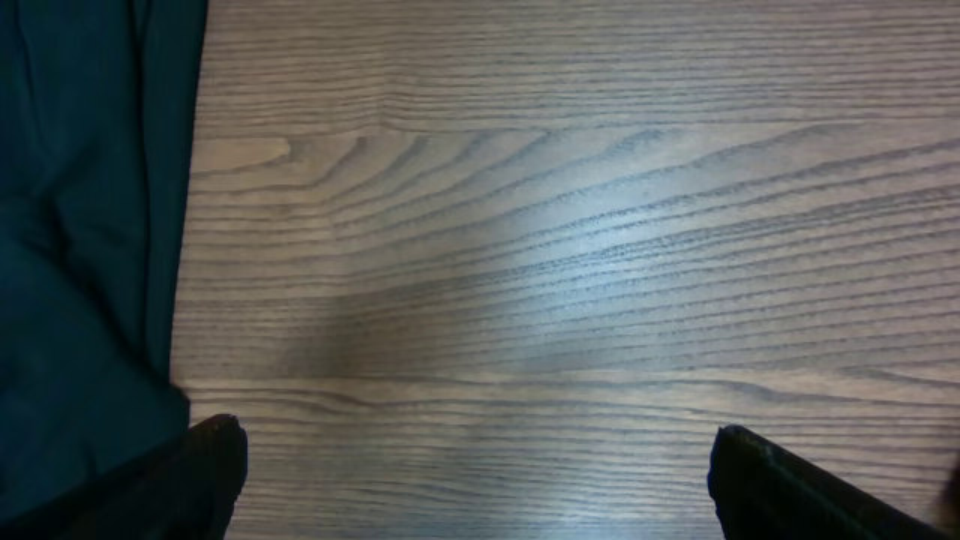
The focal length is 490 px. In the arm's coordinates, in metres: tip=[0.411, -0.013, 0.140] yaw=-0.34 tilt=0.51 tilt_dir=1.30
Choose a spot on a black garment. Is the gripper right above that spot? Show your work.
Black garment: at (98, 54)
Where the gripper would land: (490, 355)
Offset right in the image ≈ -0.195 m
Offset up in the image ≈ 0.146 m
Image right, in the arm's axes = (cos(yaw), sin(yaw)) = (cos(-0.34), sin(-0.34)) = (0.943, -0.333)
Image up, in the arm's axes = (-sin(yaw), cos(yaw)) = (0.333, 0.943)
Move = offset right × image right + offset up × image up = -0.195 × (0.943, -0.333) + 0.146 × (0.333, 0.943) = (-0.135, 0.203) m
New position = tip + move = (0.411, -0.013) + (-0.135, 0.203) = (0.276, 0.190) m
Length of the move = √((-0.135)² + 0.203²) = 0.244 m
Lined up (within 0.02 m)? 0.244 ≥ 0.02, so no
